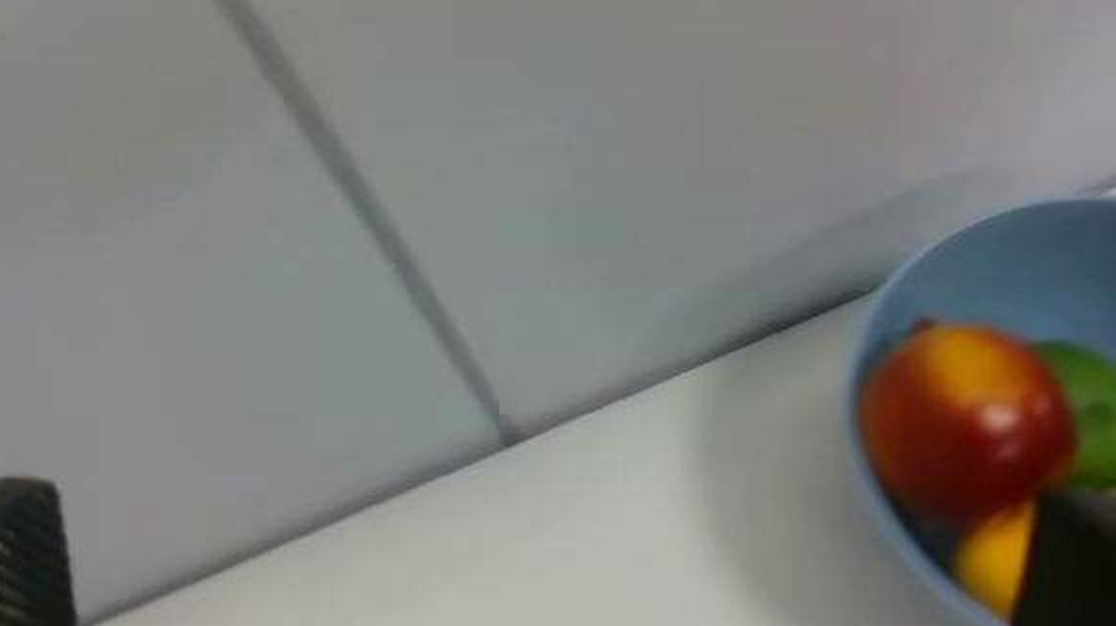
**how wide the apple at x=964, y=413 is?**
70 mm

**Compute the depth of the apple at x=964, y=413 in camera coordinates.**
410 mm

